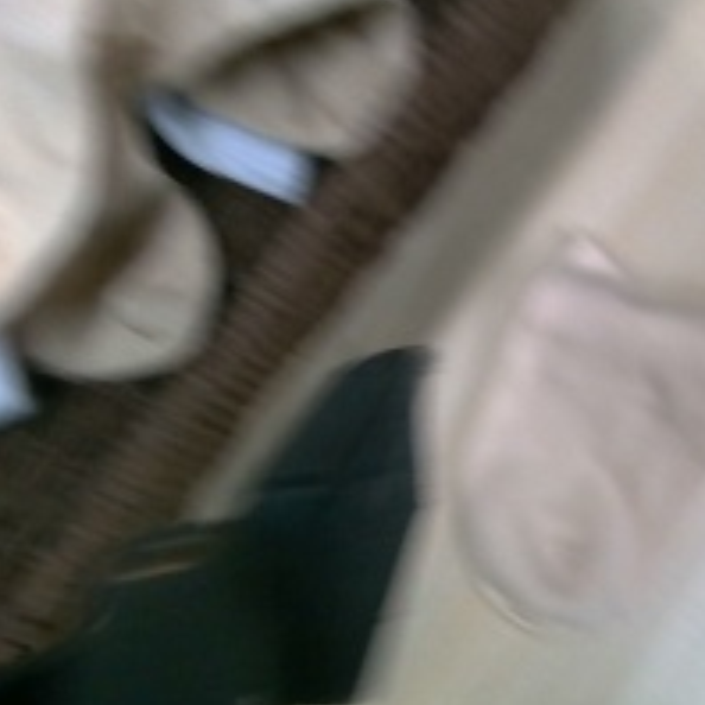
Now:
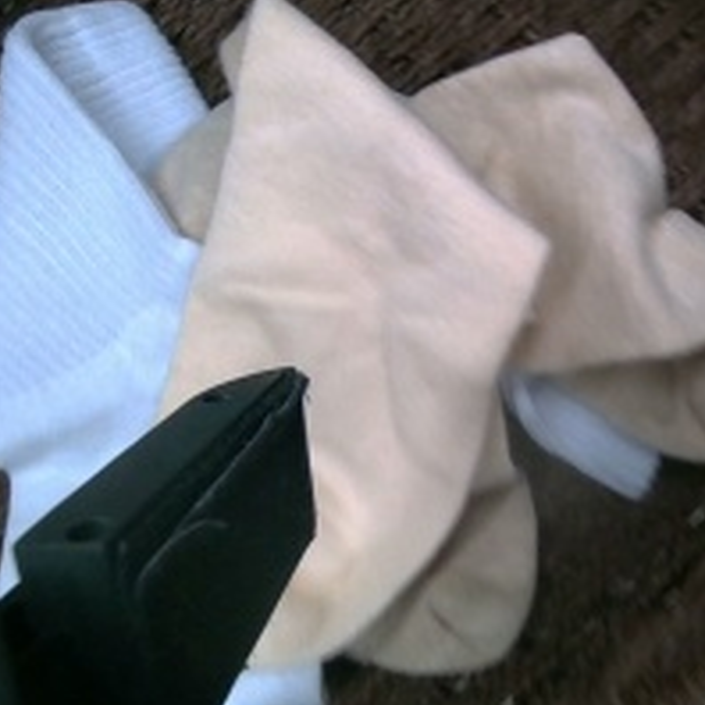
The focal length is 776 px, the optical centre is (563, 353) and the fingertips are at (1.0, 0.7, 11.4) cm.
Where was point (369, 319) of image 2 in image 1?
out of view
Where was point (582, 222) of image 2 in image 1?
out of view
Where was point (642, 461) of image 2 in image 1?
[292, 163]
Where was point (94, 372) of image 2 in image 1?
out of view
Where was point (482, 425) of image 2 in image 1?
[81, 104]
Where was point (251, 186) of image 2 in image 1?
out of view
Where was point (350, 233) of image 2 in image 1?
out of view
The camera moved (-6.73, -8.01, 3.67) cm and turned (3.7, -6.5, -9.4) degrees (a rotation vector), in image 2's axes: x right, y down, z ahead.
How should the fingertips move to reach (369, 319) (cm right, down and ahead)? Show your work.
Match in image 1: out of view, so can't triangulate
Depth by eye ≈ 17.3 cm
Right of the camera = (x − centre x) × depth / focal length = (369 − 563) × 17.3 / 776 = -4.3 cm
Down from the camera = (y − centre y) × depth / focal length = (319 − 353) × 17.3 / 776 = -0.8 cm
Offset = (right, down, depth) − fingertips = (-4.3, -0.8, 17.3) − (1.0, 0.7, 11.4) = (-5.3, -1.5, 5.9) cm
Between the fingers? no
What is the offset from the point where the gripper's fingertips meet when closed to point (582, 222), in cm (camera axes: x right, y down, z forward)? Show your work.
Match in image 1: out of view, so can't triangulate
Depth by eye ≈ 18.1 cm
Right of the camera = (x − centre x) × depth / focal length = (582 − 563) × 18.1 / 776 = 0.4 cm
Down from the camera = (y − centre y) × depth / focal length = (222 − 353) × 18.1 / 776 = -3.1 cm
Offset = (right, down, depth) − fingertips = (0.4, -3.1, 18.1) − (1.0, 0.7, 11.4) = (-0.6, -3.8, 6.7) cm
Between the fingers? no
